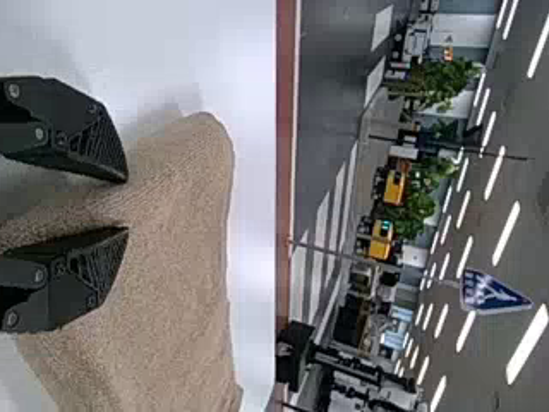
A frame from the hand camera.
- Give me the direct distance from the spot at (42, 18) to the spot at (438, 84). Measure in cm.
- About 938.1 centimeters.
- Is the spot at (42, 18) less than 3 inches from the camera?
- Nope.
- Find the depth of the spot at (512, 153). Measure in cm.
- About 735.1 centimeters.
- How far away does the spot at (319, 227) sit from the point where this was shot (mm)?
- About 5050 millimeters.
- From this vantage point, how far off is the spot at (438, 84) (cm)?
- About 838.3 centimeters.
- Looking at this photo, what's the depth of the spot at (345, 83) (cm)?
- About 478.3 centimeters.
